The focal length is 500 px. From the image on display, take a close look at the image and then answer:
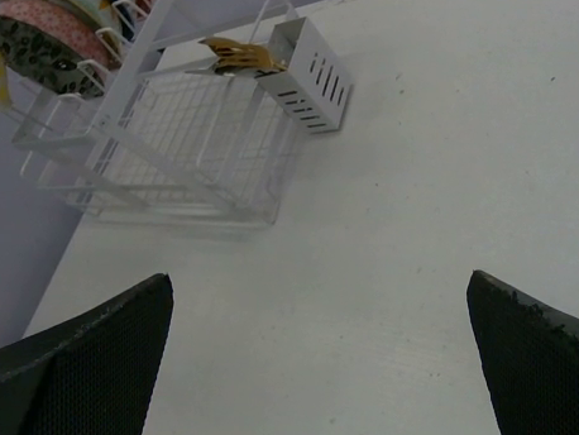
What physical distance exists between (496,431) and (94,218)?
0.712 meters

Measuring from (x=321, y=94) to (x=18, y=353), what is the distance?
51.9cm

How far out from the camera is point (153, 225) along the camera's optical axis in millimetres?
753

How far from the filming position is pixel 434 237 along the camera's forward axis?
47.5 cm

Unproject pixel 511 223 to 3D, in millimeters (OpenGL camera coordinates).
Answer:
(201, -5, -436)

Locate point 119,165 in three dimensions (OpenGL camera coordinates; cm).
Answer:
(-29.9, 9.3, -90.0)

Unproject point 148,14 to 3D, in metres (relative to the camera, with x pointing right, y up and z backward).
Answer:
(-0.142, 0.206, -0.510)

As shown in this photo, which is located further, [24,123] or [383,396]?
[24,123]

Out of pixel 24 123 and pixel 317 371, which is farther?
pixel 24 123

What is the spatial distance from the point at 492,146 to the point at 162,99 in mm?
635

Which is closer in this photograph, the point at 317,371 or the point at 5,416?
the point at 5,416

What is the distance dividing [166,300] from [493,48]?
51.3cm

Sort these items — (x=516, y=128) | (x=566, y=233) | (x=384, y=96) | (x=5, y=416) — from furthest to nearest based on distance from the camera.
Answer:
1. (x=384, y=96)
2. (x=516, y=128)
3. (x=566, y=233)
4. (x=5, y=416)

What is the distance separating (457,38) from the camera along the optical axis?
574 millimetres

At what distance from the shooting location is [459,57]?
55.9 cm

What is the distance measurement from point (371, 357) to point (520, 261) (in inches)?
6.27

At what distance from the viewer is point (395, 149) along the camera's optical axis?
21.78 inches

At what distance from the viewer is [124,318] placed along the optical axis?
0.119 metres

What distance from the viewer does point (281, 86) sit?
1.801 feet

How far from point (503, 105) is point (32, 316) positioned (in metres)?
0.807

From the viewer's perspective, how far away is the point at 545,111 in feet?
1.523

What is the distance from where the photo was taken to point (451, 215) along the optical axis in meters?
0.475

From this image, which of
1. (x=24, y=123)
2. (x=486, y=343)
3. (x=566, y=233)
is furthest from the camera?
(x=24, y=123)
